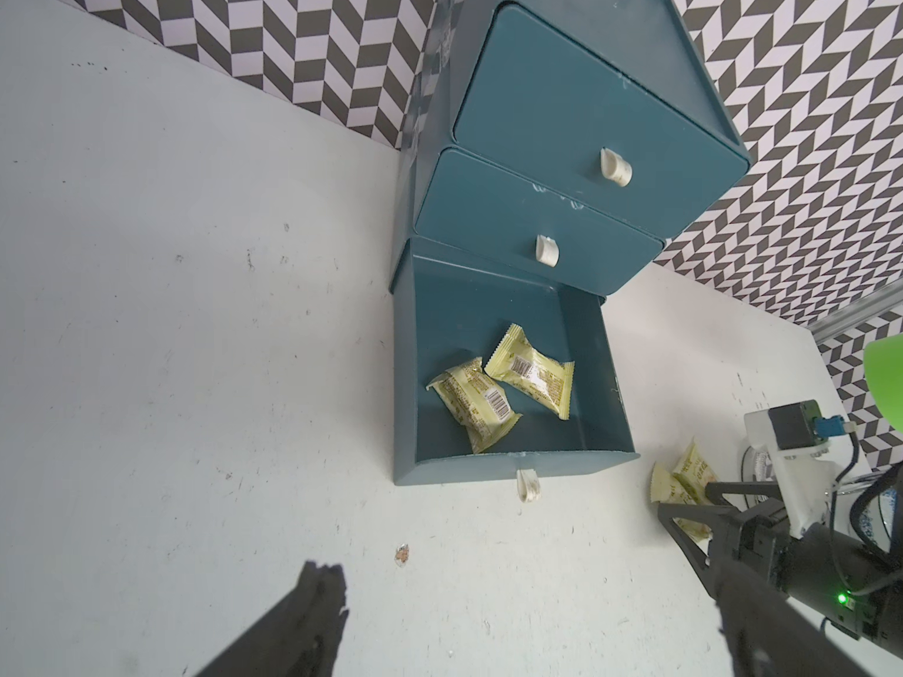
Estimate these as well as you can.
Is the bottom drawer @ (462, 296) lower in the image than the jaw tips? No.
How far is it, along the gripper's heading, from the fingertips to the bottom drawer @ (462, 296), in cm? Estimated 31.1 cm.
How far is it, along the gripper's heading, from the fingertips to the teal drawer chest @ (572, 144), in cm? Estimated 20.3 cm.
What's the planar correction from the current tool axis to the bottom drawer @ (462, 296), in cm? The gripper should go 4.1 cm to the left and 5.1 cm down.
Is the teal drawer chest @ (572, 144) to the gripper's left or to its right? Pretty sure it's right.
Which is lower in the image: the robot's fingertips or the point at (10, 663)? In the image, the point at (10, 663) appears lower than the robot's fingertips.
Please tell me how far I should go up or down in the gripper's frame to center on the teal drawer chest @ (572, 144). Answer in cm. Shift 8.2 cm up.
